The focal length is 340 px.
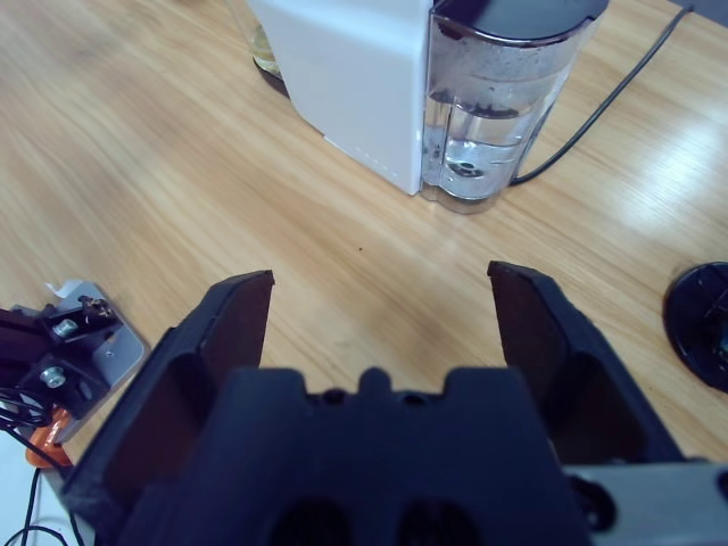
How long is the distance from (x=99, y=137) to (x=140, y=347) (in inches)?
11.20

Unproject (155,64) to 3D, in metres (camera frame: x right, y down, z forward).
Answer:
(-0.286, -0.295, 0.435)

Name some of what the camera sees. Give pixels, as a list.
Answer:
- cable [606,101]

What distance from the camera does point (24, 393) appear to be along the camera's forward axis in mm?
255

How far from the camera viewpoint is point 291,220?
0.337 meters

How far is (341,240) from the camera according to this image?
0.325 meters

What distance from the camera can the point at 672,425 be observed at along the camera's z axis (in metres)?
0.249

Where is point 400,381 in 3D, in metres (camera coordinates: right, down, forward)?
(0.023, 0.076, 0.277)

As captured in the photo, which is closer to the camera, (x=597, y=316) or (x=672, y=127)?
(x=597, y=316)

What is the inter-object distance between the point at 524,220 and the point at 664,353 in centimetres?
15.5

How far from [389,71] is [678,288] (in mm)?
284

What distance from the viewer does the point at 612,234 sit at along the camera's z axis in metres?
0.302

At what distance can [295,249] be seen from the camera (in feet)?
1.071

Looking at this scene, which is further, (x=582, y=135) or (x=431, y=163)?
(x=582, y=135)

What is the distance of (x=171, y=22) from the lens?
0.463m

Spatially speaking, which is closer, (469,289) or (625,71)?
(469,289)

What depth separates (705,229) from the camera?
0.969ft

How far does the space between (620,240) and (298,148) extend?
32.8 cm
